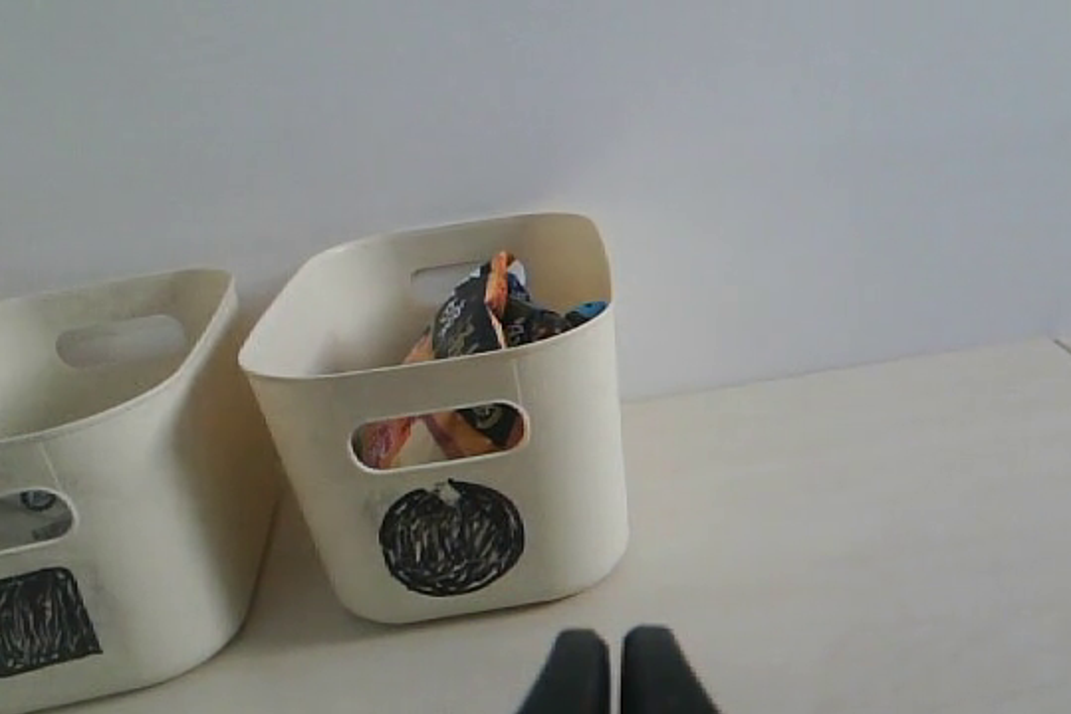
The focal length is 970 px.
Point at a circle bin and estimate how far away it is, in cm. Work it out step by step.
Position in the image: (548, 459)
Opposite edges: (278, 449), (618, 393)
Size in pixels = √((618 - 278)² + (449 - 393)²) = 345 px
True size ≈ 15.9 cm
Distance = focal length × true size / size in pixels = 970 × 15.9 / 345 = 44.7 cm
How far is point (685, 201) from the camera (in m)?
0.631
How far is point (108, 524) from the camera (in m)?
0.429
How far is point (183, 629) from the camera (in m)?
0.468
